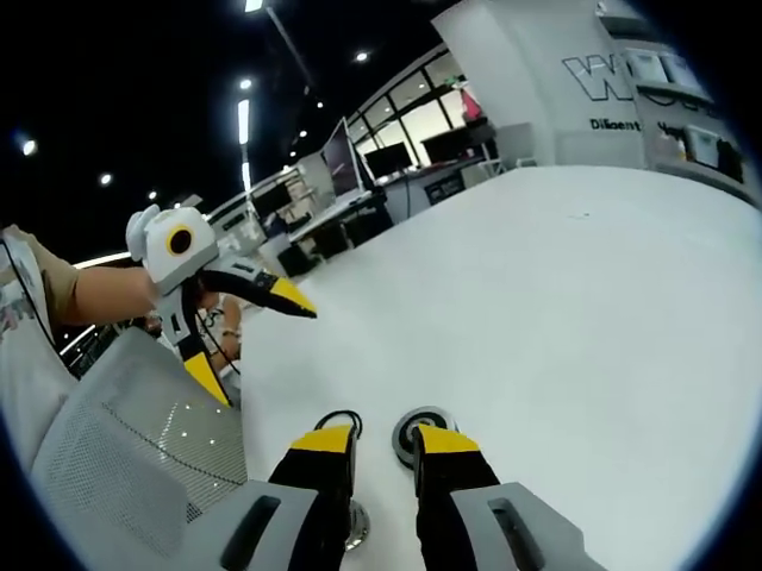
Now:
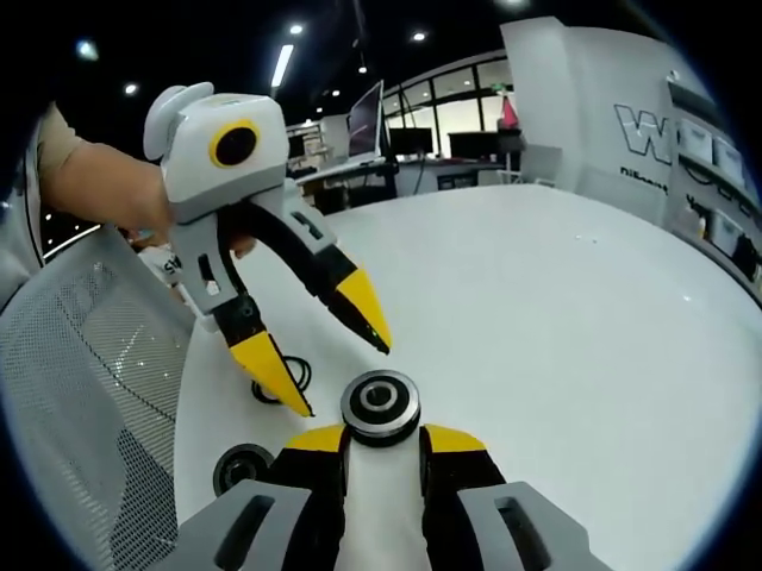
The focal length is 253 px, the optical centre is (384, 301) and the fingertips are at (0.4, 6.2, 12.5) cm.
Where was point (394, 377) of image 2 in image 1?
[430, 411]
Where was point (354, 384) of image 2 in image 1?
[400, 424]
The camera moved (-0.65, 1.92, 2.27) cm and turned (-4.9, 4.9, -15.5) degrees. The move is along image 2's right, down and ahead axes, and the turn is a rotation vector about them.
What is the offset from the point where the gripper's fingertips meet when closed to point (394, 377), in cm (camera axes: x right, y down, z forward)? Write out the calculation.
Match in image 1: (430, 411)
Lens distortion: too large to triangulate
Depth ≈ 13.4 cm
Right of the camera ≈ 0.6 cm
Down from the camera ≈ 4.2 cm
From the fingertips = (right, down, depth) - fingertips = (0.6, 4.2, 13.4) - (0.4, 6.2, 12.5) = (0.2, -2.0, 0.9) cm
Between the fingers? no
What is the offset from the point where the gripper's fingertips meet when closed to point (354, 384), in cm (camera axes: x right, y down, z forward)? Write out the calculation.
Match in image 1: (400, 424)
Lens distortion: too large to triangulate
Depth ≈ 13.4 cm
Right of the camera ≈ -1.7 cm
Down from the camera ≈ 4.6 cm
From the fingertips = (right, down, depth) - fingertips = (-1.7, 4.6, 13.4) - (0.4, 6.2, 12.5) = (-2.1, -1.6, 0.9) cm
Between the fingers? maybe
